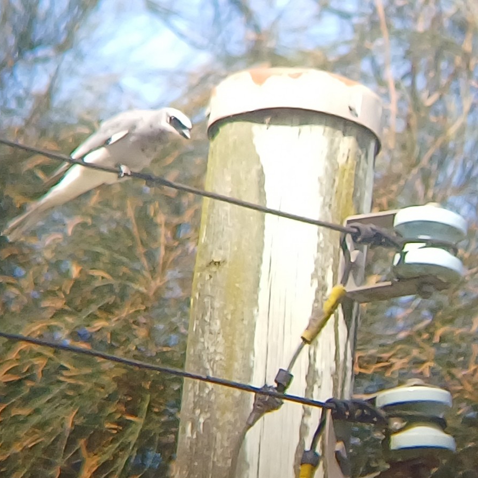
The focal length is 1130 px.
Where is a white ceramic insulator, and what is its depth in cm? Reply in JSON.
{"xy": [427, 263], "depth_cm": 140.7}
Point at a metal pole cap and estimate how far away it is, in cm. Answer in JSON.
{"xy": [296, 96], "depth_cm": 144.7}
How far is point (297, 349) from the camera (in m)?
1.384
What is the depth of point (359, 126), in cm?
145.8
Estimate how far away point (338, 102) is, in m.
1.447
